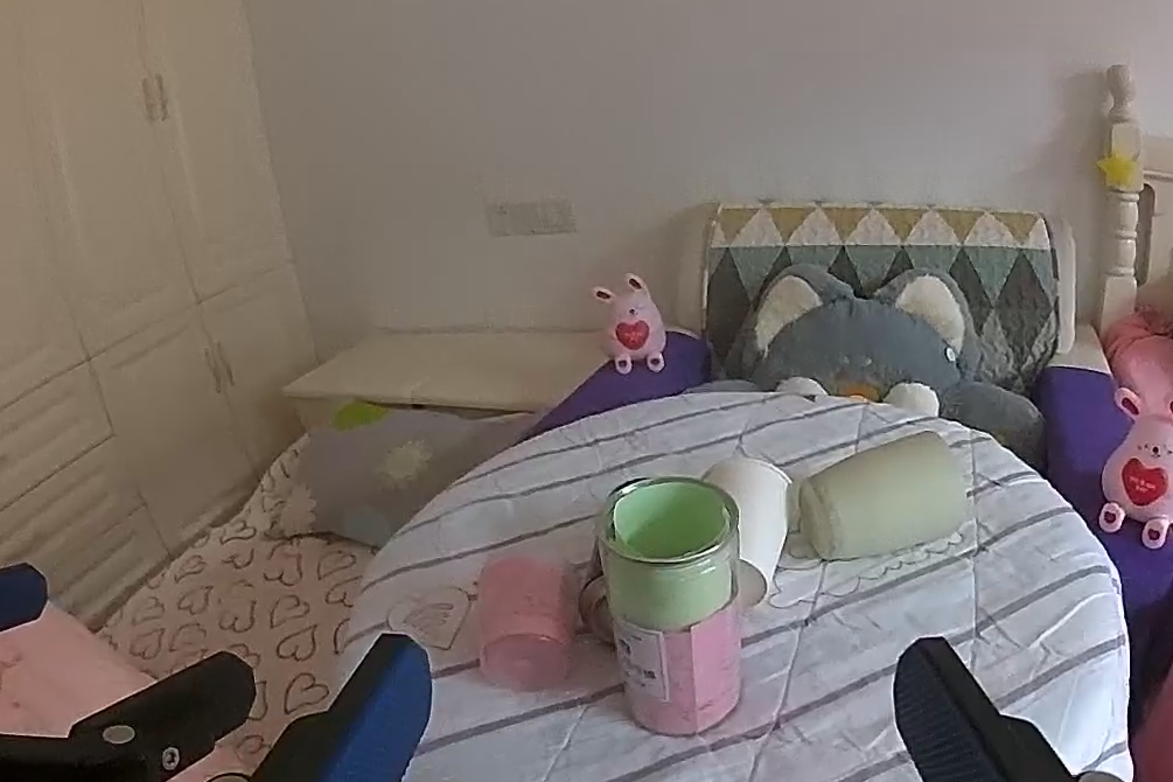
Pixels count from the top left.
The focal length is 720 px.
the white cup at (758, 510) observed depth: 47.5 cm
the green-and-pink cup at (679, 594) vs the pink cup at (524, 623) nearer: The green-and-pink cup
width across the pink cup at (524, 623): 6.3 cm
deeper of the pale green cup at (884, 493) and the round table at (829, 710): The pale green cup
